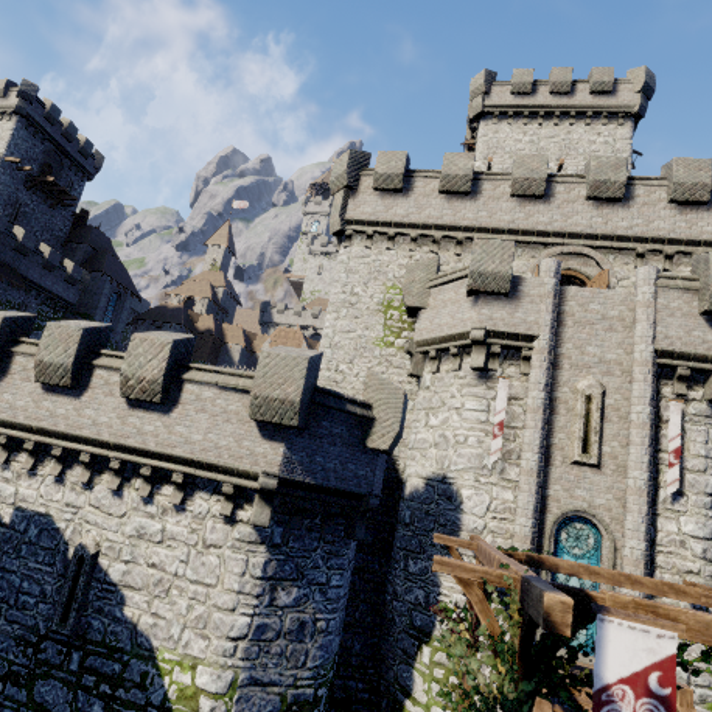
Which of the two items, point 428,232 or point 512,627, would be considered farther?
point 428,232

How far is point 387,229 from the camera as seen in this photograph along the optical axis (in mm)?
22796

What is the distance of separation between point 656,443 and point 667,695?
38.1 feet

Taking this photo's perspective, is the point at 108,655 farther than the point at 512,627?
Yes

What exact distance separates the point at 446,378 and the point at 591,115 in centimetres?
2698

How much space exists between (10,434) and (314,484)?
30.7 ft

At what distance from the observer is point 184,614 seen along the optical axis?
12.4 metres

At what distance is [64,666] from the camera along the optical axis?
40.8ft

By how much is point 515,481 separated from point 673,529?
14.5ft

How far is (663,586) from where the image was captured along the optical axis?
11.7 m

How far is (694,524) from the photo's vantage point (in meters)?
15.1

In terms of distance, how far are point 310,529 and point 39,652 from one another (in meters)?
7.91

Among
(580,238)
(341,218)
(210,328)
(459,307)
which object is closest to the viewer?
(459,307)

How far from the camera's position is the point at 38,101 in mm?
45736

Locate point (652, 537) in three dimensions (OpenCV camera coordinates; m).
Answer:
(8.55, 5.28, 15.12)

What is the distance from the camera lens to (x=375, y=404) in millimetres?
14594

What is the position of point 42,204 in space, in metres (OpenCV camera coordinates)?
(-31.79, -15.33, 48.24)

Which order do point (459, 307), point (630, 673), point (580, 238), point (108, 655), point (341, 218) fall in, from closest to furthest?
1. point (630, 673)
2. point (108, 655)
3. point (459, 307)
4. point (580, 238)
5. point (341, 218)

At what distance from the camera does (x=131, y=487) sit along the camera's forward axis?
13573 mm

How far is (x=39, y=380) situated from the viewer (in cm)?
1410

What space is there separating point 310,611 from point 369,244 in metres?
15.4

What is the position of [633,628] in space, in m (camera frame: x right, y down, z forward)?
(3.17, 3.14, 5.95)

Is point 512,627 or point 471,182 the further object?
point 471,182
